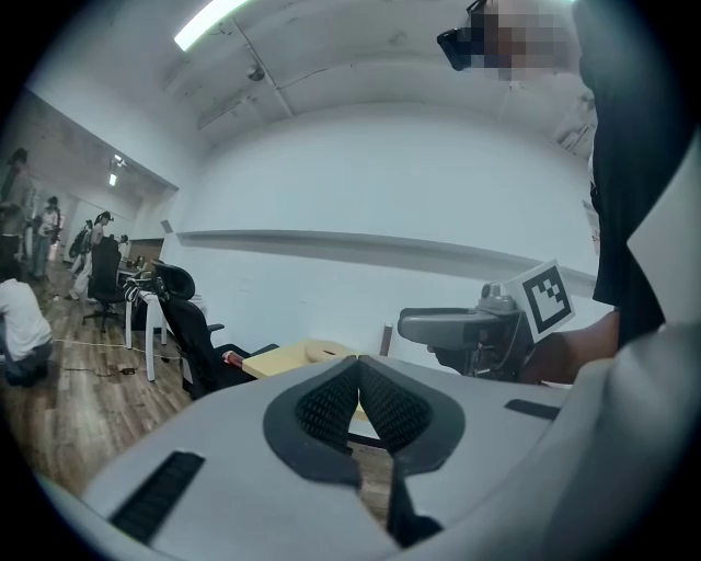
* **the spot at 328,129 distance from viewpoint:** 1.28 m.
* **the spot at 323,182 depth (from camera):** 1.16 m.
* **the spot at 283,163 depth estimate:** 1.29 m.
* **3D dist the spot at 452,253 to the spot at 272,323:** 1.45 m.
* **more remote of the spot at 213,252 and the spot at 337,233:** The spot at 213,252.
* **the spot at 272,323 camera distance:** 1.20 m.
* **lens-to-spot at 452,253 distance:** 1.06 m.
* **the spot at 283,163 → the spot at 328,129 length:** 0.56 m.
